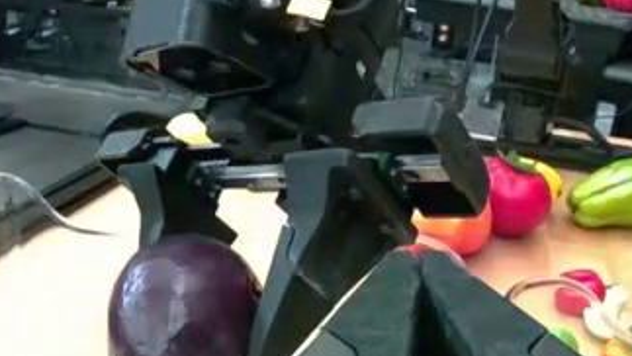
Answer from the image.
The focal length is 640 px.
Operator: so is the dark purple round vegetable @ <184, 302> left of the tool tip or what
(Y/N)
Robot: Y.
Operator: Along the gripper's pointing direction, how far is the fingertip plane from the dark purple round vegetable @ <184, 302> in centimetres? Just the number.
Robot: 7.6
